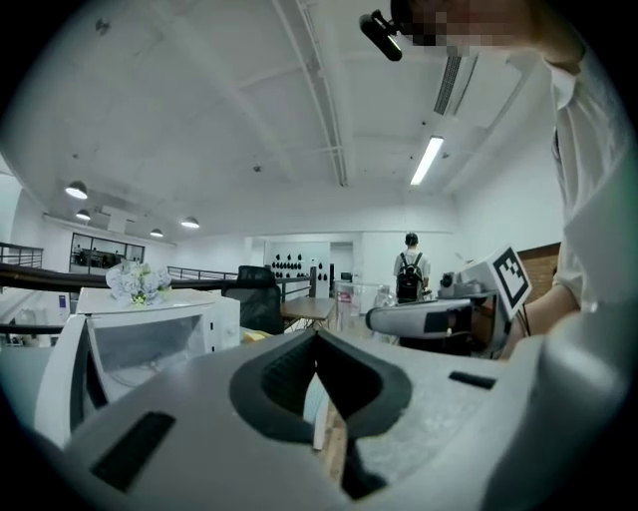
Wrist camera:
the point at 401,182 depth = 3.40 m.
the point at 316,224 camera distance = 3.73 m.
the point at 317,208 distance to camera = 3.75 m.
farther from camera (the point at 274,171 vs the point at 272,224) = The point at 272,224.
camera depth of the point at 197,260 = 4.68 m.
